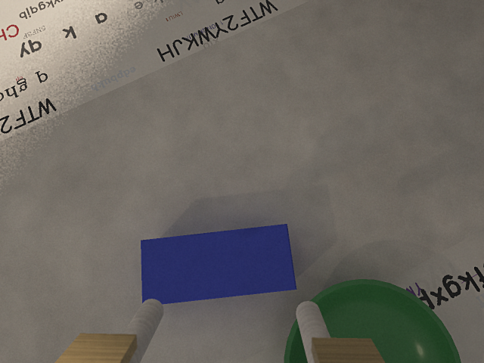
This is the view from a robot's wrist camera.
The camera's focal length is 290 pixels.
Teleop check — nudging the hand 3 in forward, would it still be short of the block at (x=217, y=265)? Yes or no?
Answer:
no
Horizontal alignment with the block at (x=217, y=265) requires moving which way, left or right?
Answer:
That's left.
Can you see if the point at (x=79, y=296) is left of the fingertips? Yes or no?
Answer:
yes
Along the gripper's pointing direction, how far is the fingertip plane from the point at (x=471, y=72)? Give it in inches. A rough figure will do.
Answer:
Around 5 in to go.
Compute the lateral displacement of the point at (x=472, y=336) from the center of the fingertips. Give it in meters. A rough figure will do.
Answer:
About 0.16 m right.
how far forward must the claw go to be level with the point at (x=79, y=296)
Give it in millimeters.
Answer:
64 mm from the fingertips.
